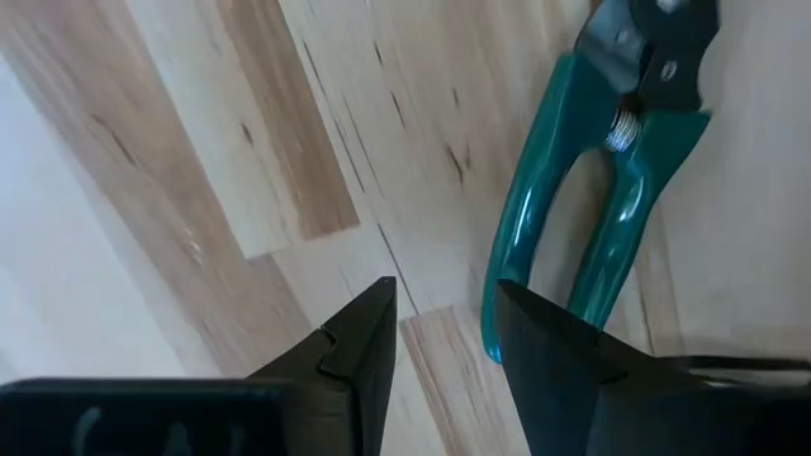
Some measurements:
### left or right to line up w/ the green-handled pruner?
Going by the photo, right.

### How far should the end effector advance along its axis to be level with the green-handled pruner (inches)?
Something like 1.0 inches.

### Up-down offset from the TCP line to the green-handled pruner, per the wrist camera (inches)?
Looks like 2.0 inches up.

